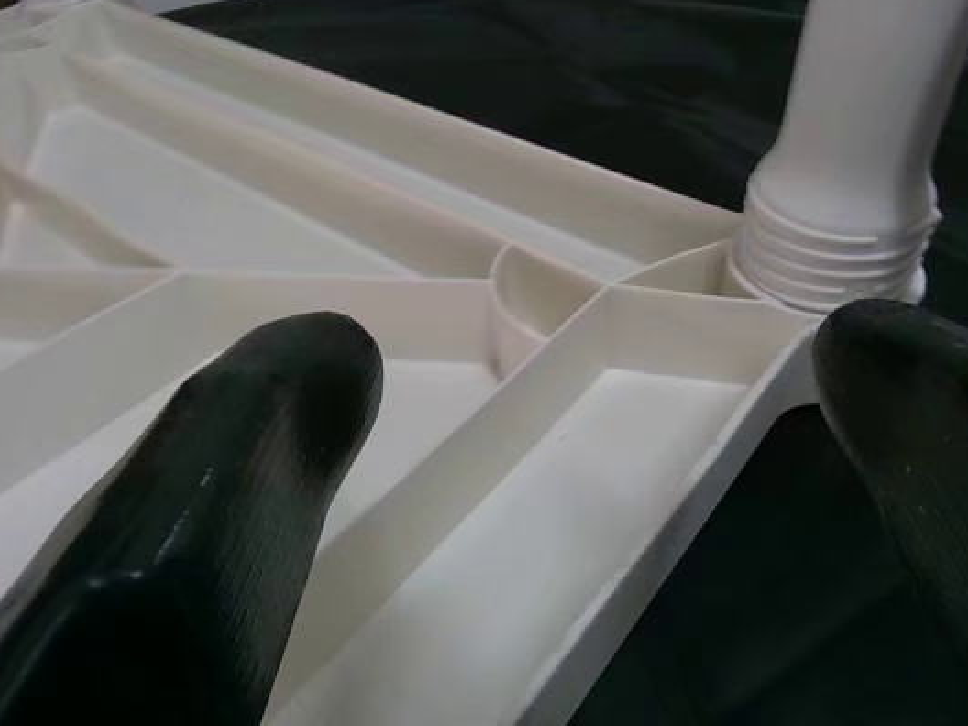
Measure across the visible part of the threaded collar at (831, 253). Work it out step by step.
Real size ≈ 5.0 cm
Endpoints: (734, 238), (920, 268)
Apparent size = √((920 - 734)² + (268 - 238)²) = 188 px
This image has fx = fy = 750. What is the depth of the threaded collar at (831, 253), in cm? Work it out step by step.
Distance = focal length · real size / apparent size = 750 · 5.0 / 188 = 19.9 cm
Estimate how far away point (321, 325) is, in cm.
9.7
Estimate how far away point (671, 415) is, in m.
0.198
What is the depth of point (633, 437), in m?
0.194
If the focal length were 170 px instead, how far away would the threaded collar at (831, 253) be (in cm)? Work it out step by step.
Distance = focal length · real size / apparent size = 170 · 5.0 / 188 = 4.5 cm
